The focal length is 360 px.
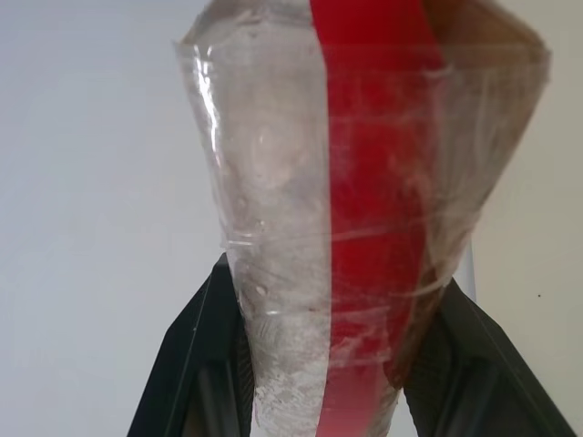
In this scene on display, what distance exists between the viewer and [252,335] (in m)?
0.068

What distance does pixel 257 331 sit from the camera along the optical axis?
6.7 cm

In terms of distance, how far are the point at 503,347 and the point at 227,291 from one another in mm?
52

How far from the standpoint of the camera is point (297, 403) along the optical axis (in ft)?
0.248

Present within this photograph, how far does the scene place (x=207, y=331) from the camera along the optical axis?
0.063 metres

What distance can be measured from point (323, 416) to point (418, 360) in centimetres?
2.4

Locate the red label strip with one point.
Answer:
(373,218)

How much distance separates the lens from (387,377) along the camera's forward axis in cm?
7.2

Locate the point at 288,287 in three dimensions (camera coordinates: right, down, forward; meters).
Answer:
(-0.001, 0.012, 0.062)

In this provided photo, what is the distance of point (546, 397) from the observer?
0.062m

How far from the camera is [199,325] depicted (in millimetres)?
64

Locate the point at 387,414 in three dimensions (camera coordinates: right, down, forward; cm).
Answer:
(2.1, 4.5, 8.2)

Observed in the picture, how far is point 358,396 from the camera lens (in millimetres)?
73
